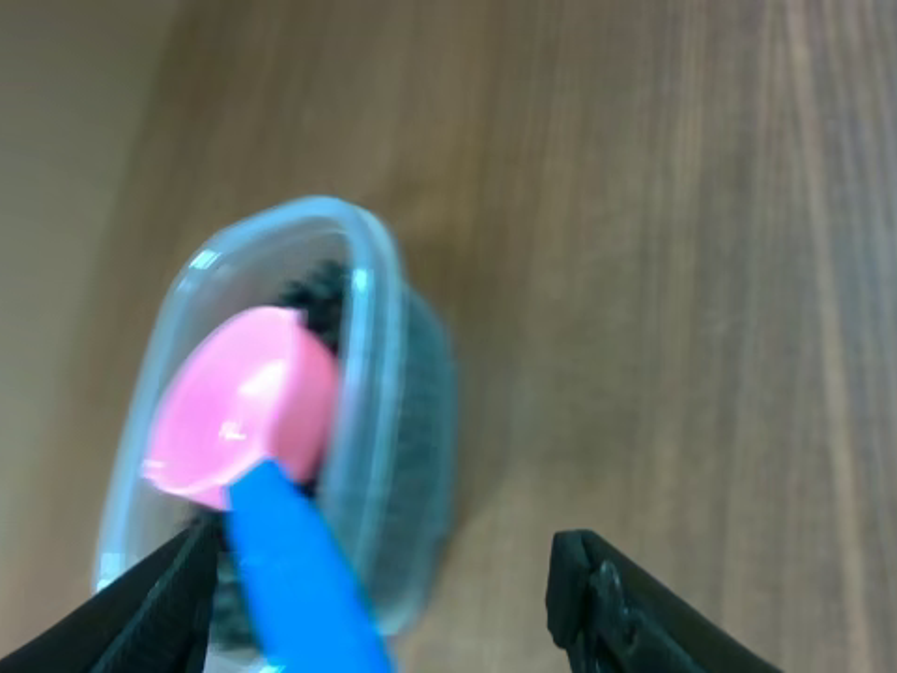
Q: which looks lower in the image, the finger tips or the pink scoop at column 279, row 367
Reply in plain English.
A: The finger tips are lower in the image.
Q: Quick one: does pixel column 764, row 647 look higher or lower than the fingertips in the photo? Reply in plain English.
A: Pixel column 764, row 647 is lower in the photo.
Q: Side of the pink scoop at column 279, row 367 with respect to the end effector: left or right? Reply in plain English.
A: From what I can see, left.
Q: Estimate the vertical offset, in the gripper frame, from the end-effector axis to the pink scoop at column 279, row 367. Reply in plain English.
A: It's 0.023 meters down in the gripper's frame.
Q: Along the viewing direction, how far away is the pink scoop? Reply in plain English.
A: It's 0.203 meters away.
